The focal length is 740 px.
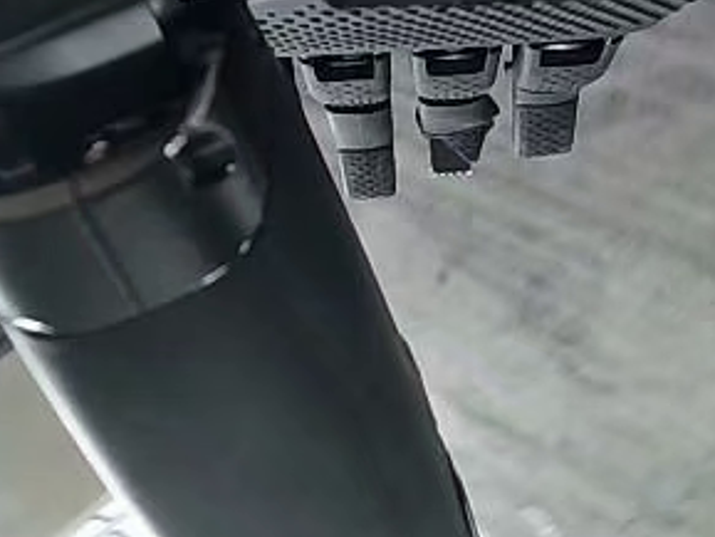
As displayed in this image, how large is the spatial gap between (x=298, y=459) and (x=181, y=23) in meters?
0.039

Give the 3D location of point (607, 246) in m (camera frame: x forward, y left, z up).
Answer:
(0.826, -0.276, 0.025)

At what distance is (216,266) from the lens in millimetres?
60

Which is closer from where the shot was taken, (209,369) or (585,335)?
(209,369)

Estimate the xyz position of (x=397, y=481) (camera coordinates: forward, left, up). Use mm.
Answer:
(73, -4, -21)

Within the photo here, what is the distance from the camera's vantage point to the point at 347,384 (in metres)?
0.069

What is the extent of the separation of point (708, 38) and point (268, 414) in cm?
68.9

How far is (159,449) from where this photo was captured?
6.5 centimetres

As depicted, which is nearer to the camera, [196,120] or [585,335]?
[196,120]

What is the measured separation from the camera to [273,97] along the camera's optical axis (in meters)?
0.064

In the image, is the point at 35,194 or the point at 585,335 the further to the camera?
the point at 585,335

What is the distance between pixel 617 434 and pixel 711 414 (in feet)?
0.476

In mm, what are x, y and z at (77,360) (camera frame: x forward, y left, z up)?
(61, 23, -8)

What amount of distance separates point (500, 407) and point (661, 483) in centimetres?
23.7

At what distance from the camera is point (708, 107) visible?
0.673m

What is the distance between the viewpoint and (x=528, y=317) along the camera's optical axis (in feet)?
3.179

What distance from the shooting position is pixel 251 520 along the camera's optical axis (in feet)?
0.228

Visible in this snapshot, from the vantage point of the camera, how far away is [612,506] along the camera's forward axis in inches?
41.89

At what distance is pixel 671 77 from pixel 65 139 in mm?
713

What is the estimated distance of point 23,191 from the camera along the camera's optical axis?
5.7 centimetres
